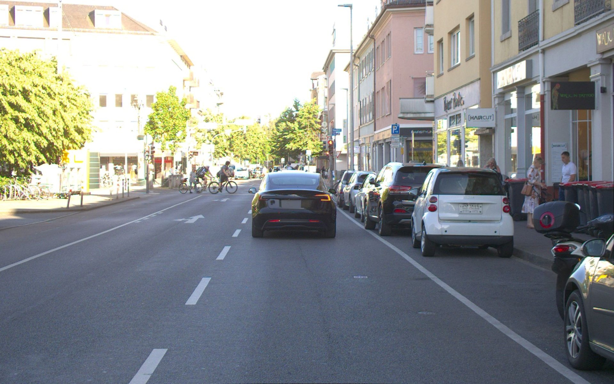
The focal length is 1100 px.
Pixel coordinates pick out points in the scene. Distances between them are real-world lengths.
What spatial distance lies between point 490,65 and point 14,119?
2281 centimetres

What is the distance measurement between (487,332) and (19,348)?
4336 mm

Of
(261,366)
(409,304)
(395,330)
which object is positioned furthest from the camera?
(409,304)

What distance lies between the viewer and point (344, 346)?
9.50m

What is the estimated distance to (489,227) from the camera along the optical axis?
18.8 meters

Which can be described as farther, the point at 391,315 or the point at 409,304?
the point at 409,304

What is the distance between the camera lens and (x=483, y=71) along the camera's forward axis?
38.5 m

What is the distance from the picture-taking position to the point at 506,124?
34.4m

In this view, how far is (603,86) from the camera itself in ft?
76.7

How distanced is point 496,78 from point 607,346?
98.3 feet

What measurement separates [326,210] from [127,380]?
15.2m

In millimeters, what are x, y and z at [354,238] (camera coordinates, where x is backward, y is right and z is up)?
(-23925, 1075, -1085)

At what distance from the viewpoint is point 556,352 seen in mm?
9293

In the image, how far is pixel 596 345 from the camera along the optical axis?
27.0 ft

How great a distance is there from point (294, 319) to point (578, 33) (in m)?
16.2

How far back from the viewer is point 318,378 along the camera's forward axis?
805 centimetres

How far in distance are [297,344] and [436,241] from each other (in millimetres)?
9667

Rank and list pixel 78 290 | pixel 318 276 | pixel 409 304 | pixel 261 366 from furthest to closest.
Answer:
pixel 318 276 > pixel 78 290 > pixel 409 304 > pixel 261 366

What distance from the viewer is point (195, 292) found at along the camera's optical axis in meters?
13.4

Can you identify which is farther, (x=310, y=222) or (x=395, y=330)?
(x=310, y=222)

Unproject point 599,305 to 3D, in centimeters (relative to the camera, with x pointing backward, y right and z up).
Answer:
(-799, 214, -85)

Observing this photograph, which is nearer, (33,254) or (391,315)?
(391,315)

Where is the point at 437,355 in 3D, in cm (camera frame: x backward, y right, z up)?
(-917, 111, -139)
